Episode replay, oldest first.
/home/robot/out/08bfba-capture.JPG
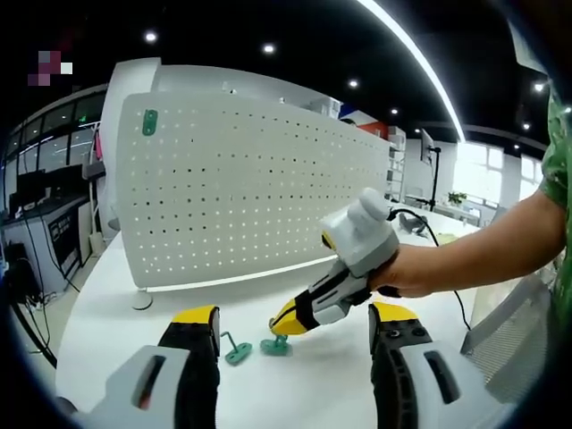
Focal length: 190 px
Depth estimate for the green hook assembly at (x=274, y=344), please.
8.7 inches
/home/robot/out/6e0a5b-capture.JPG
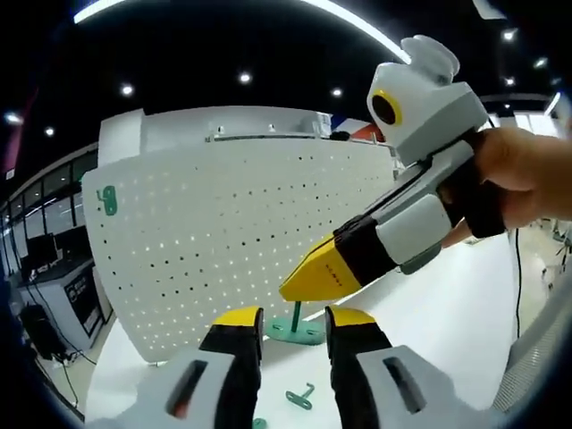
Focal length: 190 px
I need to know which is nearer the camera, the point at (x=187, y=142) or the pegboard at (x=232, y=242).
the pegboard at (x=232, y=242)
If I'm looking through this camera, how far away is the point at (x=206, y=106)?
91.8 inches
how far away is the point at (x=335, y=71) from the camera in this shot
93.9 inches
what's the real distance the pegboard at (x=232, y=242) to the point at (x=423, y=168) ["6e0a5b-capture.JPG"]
10.6 inches
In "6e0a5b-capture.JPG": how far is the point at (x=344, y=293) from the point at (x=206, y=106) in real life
124.4 inches
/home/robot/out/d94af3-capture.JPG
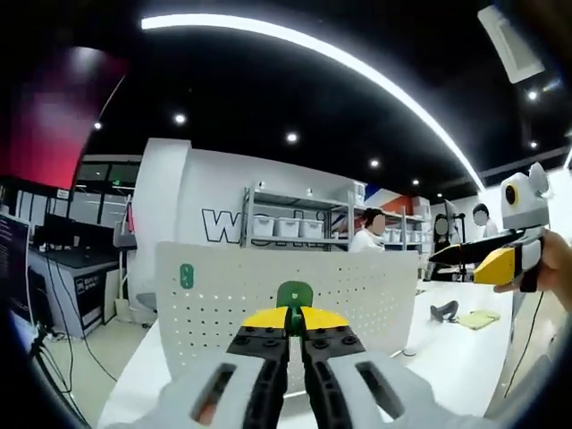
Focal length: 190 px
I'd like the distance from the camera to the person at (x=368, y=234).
67.0 inches
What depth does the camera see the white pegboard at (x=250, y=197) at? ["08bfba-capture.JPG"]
13.8 inches
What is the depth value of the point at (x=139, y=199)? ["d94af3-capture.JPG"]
75.4 inches
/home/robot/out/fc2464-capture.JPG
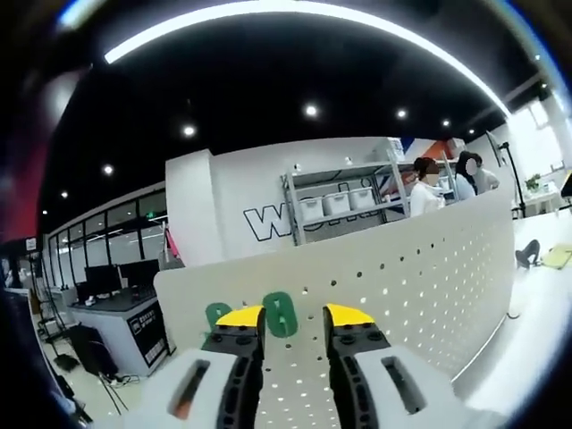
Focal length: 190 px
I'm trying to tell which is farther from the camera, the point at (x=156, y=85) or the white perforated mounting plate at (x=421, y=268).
the point at (x=156, y=85)
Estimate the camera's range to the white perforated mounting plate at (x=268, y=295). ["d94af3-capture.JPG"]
13.0 inches
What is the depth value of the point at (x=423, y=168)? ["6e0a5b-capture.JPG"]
3.7 inches
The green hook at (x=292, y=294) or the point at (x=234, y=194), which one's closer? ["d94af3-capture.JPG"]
the green hook at (x=292, y=294)
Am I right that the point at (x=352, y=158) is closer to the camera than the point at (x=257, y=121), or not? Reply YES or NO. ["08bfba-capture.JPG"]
NO
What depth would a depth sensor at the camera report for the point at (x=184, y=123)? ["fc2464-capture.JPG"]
86.8 inches
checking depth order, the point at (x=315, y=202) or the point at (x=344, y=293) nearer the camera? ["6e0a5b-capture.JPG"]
the point at (x=344, y=293)
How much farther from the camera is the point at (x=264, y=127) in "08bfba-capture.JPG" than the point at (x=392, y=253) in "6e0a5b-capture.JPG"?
9.9 inches
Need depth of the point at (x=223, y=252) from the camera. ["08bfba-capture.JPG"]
13.8 inches
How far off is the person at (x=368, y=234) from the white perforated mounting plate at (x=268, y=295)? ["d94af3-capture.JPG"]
62.2 inches
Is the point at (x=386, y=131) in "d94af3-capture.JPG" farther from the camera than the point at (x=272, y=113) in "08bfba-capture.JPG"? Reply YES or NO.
YES
